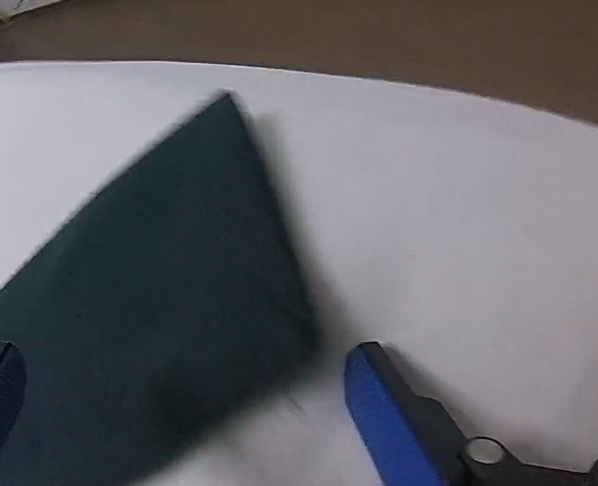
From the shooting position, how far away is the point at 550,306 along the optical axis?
0.108 meters

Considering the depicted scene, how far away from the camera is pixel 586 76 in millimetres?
682

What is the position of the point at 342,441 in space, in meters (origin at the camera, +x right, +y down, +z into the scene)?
(0.013, 0.049, 0.117)

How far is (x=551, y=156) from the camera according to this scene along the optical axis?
0.120 meters

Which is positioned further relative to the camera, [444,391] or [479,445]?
[444,391]

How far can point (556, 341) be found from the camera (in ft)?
0.343

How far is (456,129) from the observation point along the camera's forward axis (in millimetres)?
135

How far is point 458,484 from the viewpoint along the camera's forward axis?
0.251ft

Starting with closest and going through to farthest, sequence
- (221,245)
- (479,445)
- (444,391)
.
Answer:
(479,445) < (444,391) < (221,245)

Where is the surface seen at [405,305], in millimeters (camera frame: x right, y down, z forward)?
(28, 16, 125)

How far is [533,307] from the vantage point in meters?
0.110

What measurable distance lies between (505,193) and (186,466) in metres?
0.113

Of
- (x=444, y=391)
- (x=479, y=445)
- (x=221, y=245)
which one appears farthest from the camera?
(x=221, y=245)

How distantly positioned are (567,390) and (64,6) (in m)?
2.279

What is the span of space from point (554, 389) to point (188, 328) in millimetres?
100

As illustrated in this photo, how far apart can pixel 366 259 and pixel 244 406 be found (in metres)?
0.051

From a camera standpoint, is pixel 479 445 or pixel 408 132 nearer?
pixel 479 445

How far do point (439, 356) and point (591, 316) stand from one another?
39mm

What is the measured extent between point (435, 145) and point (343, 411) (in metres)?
0.076

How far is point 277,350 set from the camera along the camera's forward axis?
0.130m

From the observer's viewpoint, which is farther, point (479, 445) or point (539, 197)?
point (539, 197)

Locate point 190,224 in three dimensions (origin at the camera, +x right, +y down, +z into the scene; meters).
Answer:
(-0.034, -0.006, 0.153)

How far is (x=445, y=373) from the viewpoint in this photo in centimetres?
11.4
